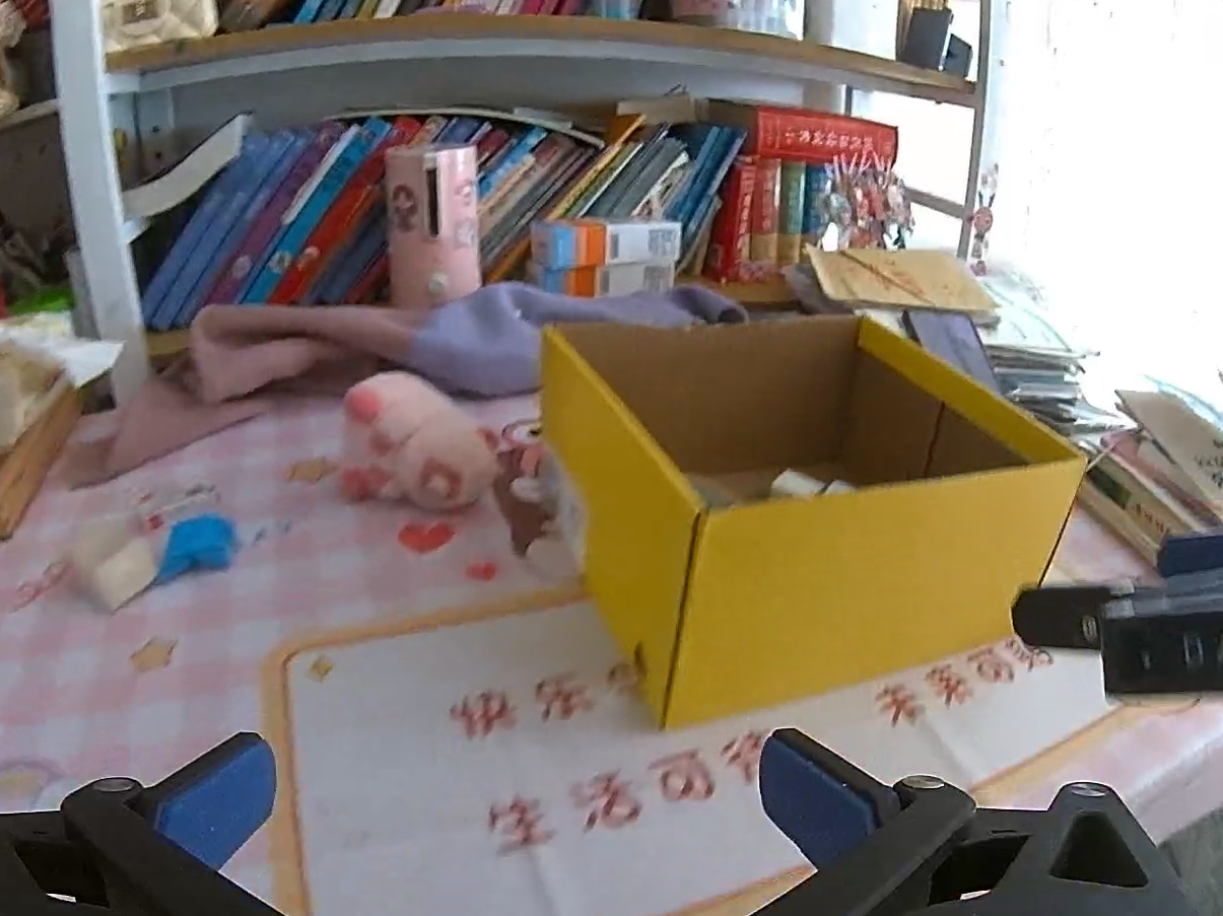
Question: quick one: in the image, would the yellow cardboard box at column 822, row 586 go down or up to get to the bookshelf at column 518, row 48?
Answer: up

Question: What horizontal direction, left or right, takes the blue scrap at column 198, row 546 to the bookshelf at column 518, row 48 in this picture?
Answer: right

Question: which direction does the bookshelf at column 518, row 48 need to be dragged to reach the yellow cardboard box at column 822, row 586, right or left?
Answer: right

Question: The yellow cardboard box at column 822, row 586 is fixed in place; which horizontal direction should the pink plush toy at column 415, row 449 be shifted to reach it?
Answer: right

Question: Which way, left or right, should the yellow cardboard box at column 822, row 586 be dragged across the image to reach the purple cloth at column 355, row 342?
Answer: left

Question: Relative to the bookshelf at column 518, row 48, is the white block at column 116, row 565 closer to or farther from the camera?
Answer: closer

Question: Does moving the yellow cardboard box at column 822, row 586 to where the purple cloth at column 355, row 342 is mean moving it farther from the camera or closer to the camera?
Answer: farther

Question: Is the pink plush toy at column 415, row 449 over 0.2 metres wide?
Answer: no

